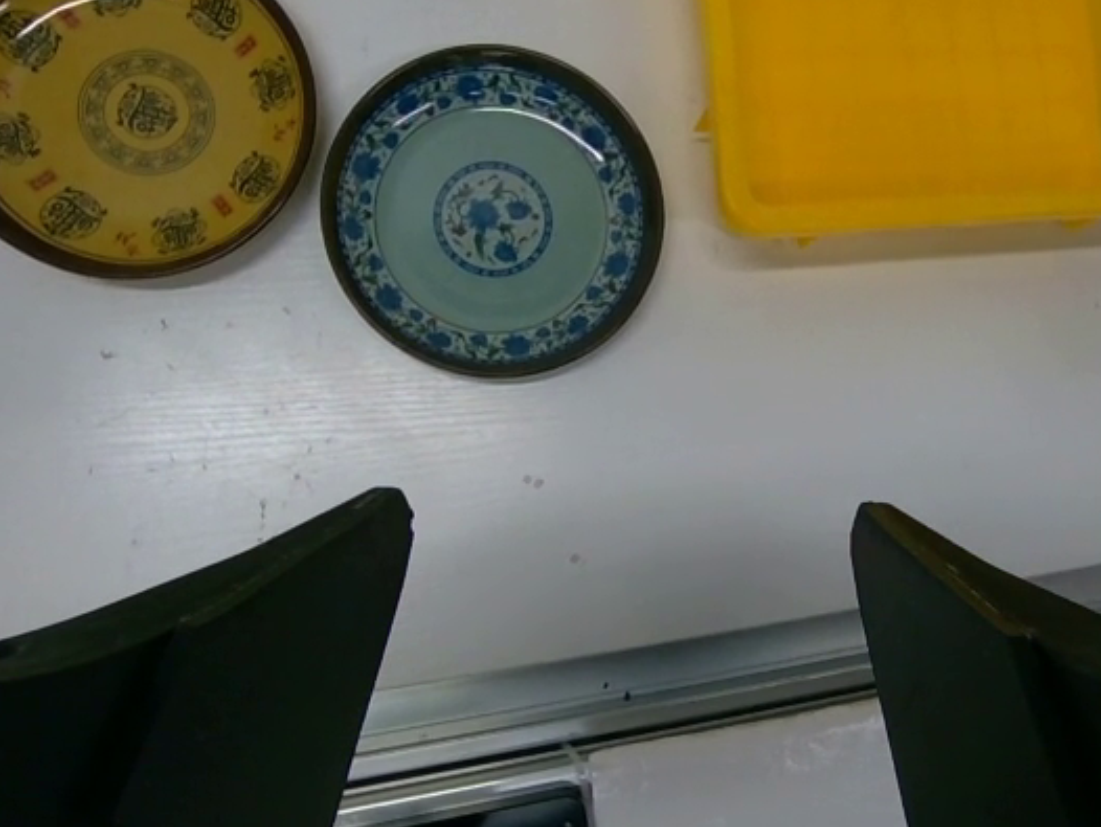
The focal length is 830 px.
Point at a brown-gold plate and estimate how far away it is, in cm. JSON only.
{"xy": [153, 82], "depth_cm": 35.5}
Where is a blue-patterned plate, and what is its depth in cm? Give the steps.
Pixel: (495, 202)
Opposite edges: (323, 211), (662, 211)
Span in pixels = 662 - 323 = 339 px
Real span ~ 15.0 cm
Distance from the camera = focal length * real span / span in pixels = 830 * 15.0 / 339 = 36.7 cm
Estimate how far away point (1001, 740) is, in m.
0.084
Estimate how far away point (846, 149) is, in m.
0.413
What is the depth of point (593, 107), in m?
0.382
